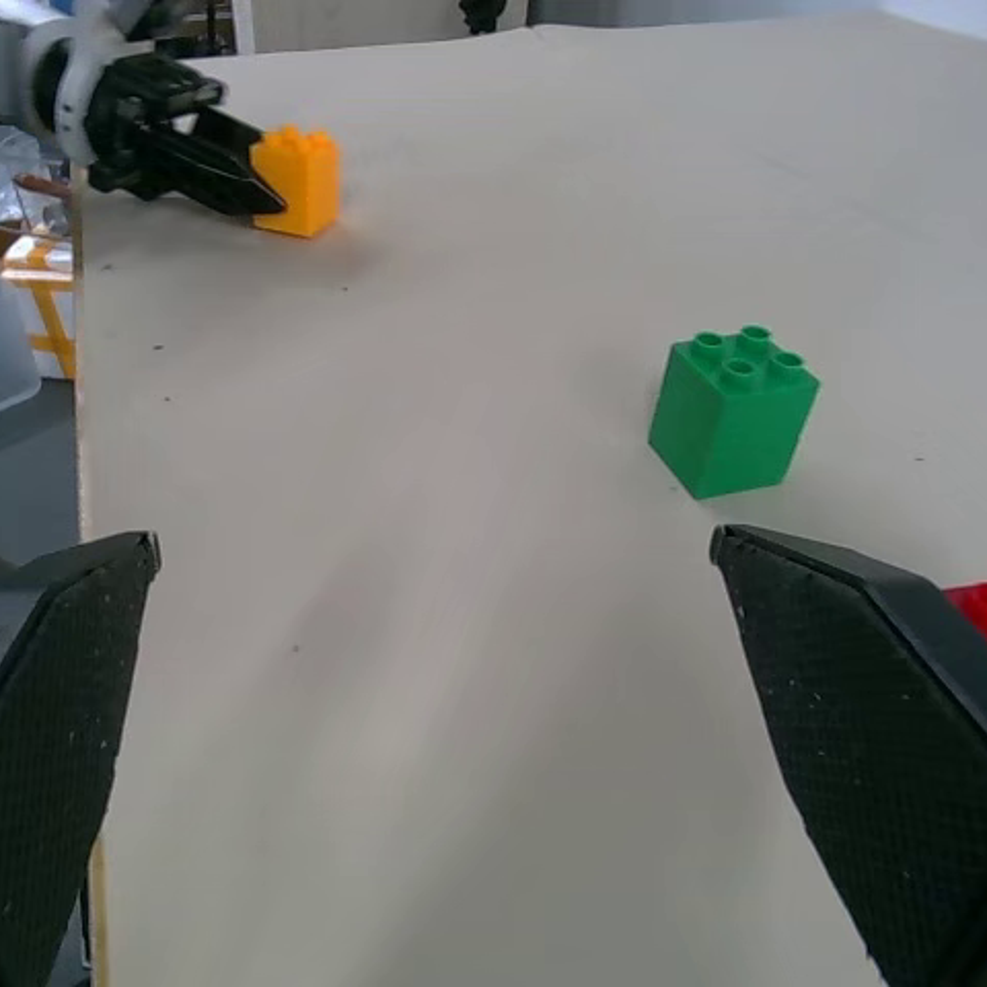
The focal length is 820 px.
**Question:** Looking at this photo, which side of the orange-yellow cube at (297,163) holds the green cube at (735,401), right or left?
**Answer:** Right

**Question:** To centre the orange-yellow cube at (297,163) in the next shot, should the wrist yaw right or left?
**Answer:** Left

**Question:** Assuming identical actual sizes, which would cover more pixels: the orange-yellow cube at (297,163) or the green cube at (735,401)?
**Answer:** The green cube

